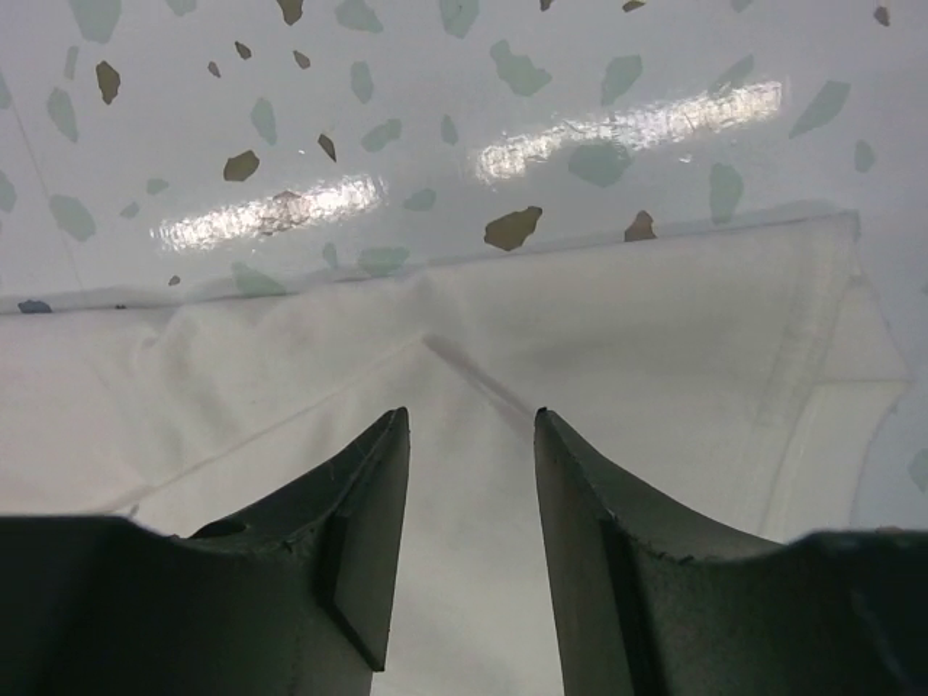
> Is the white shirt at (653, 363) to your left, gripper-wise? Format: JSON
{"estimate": false}
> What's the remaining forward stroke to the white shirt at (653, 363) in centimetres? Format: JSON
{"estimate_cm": 3.5}
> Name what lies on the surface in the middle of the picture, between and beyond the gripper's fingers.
white fabric, possibly a garment
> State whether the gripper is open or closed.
open
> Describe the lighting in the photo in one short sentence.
Overhead light leaves bright, streaky reflections on the glossy speckled surface.
